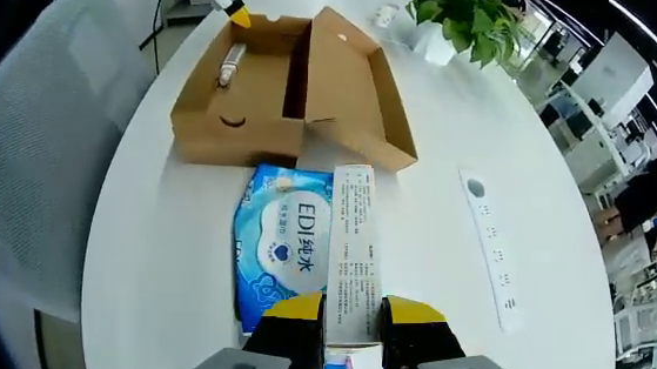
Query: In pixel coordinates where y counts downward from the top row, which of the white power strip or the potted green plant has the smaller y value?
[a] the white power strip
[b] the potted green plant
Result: [b] the potted green plant
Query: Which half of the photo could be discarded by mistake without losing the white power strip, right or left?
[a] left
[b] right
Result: [a] left
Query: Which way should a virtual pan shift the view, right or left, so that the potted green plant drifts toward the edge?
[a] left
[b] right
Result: [a] left
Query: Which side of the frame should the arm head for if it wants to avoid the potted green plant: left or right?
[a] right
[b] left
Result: [b] left
